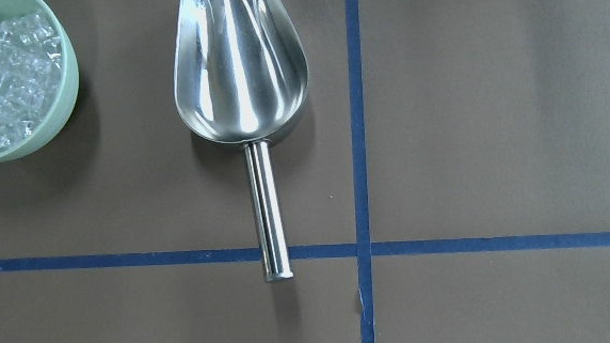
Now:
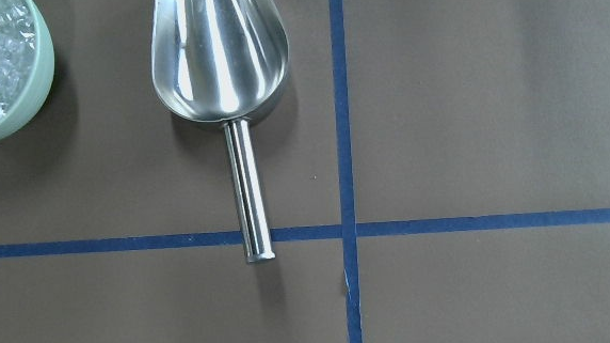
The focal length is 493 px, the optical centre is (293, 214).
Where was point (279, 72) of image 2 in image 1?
[298, 95]
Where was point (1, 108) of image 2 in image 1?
[27, 126]
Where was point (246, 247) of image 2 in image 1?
[265, 266]
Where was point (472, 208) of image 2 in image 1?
[486, 230]
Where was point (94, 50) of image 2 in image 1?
[116, 69]
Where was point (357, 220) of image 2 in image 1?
[372, 239]
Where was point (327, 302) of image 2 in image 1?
[342, 320]
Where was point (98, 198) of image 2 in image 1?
[118, 213]
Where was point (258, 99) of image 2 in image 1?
[277, 121]
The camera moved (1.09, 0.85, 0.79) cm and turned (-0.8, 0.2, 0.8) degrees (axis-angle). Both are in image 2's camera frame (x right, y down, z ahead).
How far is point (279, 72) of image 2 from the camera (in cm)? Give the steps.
Match in image 1: (298, 95)
Lens distortion: small
With the camera's turn undone = (298, 95) rotated by (0.8, -0.2, -0.8) degrees = (295, 88)
Shift in x = 295 − 279 = 16 px
Pixels from centre = 295 − 293 = 2 px
Depth = (focal length × move right − pixels from centre × move ahead) / shift = (493 × 1.09 − 2 × 0.79) / 16 = (537.37 − 1.58) / 16 = 535.79 / 16 = 33.5 cm
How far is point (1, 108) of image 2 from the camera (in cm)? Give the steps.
Match in image 1: (27, 126)
Lens distortion: small
With the camera's turn undone = (27, 126) rotated by (0.8, -0.2, -0.8) degrees = (23, 122)
Shift in x = 23 − 1 = 22 px
Pixels from centre = 23 − 293 = -270 px
Depth = (focal length × move right − pixels from centre × move ahead) / shift = (493 × 1.09 − (-270) × 0.79) / 22 = (537.37 − (-213.3)) / 22 = 750.67 / 22 = 34.1 cm
